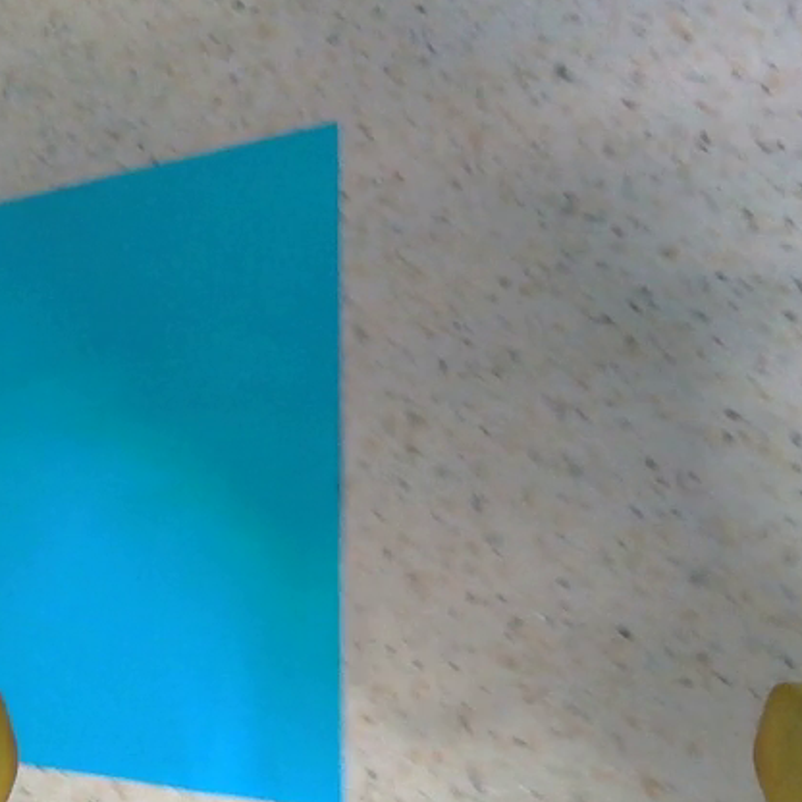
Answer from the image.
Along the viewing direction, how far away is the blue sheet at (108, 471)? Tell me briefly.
Maybe 0.242 m.

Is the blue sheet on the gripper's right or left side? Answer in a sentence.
The answer is left.

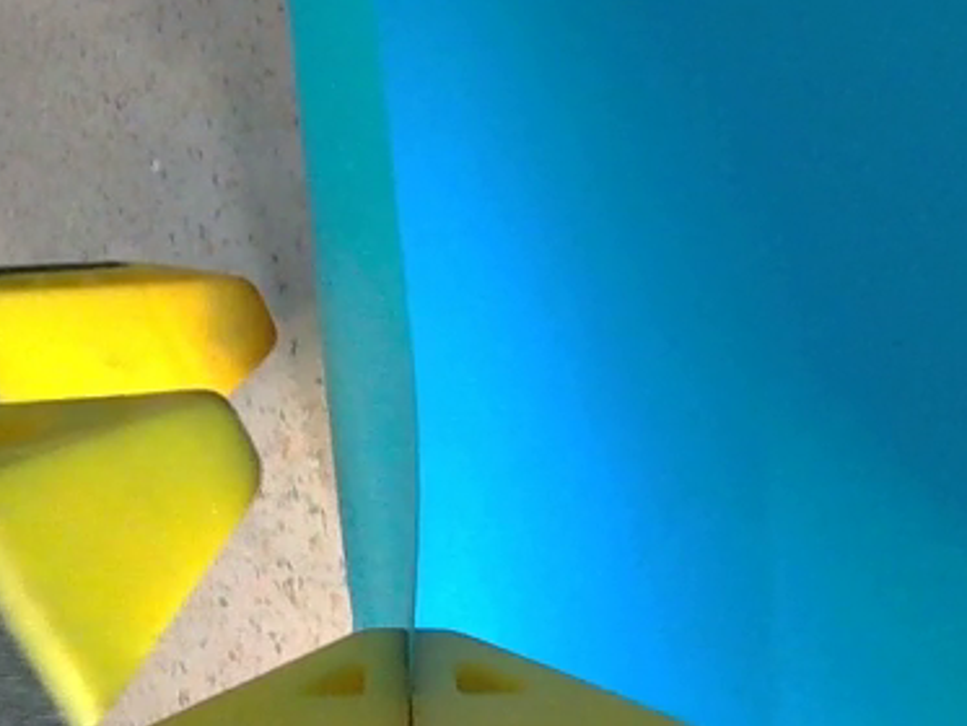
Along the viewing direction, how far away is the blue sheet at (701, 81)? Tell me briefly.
Maybe 0.136 m.

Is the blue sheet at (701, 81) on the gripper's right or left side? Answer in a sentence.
The answer is right.

